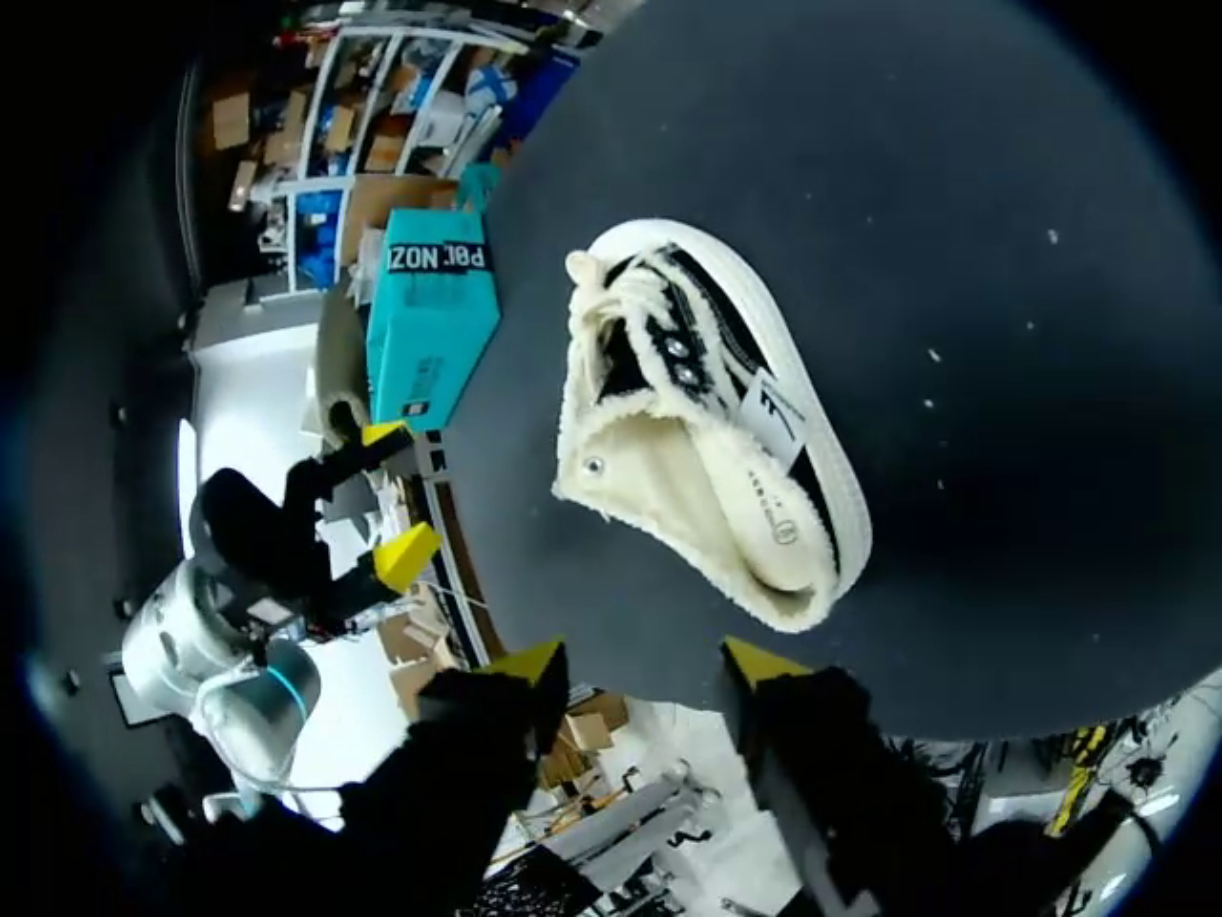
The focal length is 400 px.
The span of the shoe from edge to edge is 5.6 inches.
